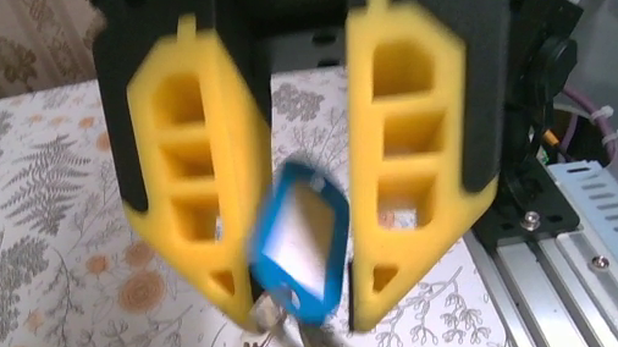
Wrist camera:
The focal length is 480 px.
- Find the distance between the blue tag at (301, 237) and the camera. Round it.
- 4 in.
